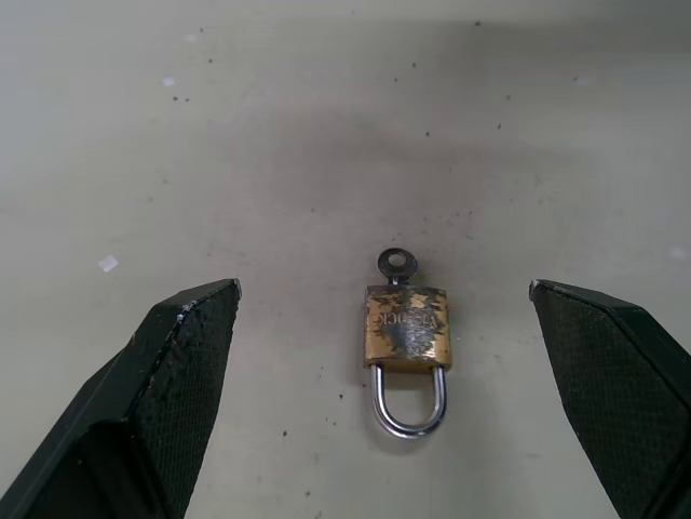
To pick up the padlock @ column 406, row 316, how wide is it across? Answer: 22 millimetres
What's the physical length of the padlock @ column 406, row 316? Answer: 55 millimetres
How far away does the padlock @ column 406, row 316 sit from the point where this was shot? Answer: 116 millimetres
